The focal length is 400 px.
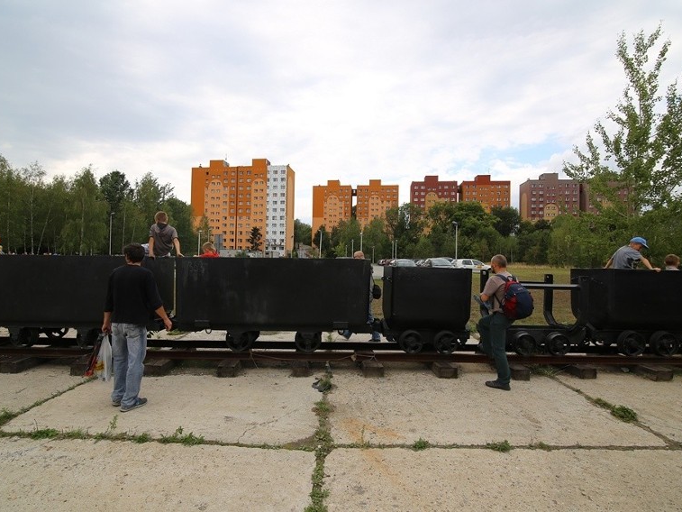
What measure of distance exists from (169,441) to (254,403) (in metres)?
1.15

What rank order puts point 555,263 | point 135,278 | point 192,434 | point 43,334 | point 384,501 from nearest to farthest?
point 384,501 → point 192,434 → point 135,278 → point 43,334 → point 555,263

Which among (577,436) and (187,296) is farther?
(187,296)

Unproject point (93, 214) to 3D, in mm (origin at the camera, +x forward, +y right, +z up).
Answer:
(47448, -30138, 4959)

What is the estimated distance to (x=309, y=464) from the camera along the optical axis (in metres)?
3.29

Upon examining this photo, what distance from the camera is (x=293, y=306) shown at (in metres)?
5.83

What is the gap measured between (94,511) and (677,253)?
12619 millimetres

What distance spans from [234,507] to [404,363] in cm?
390

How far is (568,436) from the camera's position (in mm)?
3938

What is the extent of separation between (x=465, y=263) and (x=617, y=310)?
41410mm

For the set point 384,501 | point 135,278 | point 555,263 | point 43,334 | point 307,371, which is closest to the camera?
point 384,501

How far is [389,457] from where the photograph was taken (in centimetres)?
344

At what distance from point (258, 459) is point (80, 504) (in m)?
1.27

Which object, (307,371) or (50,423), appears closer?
(50,423)

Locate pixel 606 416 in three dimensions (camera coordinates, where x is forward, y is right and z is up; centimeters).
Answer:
(449, 293, -178)

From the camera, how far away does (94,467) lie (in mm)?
3153

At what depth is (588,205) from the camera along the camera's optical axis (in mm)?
13502

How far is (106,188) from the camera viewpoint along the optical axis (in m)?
68.9

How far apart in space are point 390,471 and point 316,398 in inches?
66.8

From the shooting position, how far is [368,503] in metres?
2.82

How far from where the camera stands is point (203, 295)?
227 inches

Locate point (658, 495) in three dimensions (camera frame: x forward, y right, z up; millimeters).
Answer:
(3022, 2343, -1772)
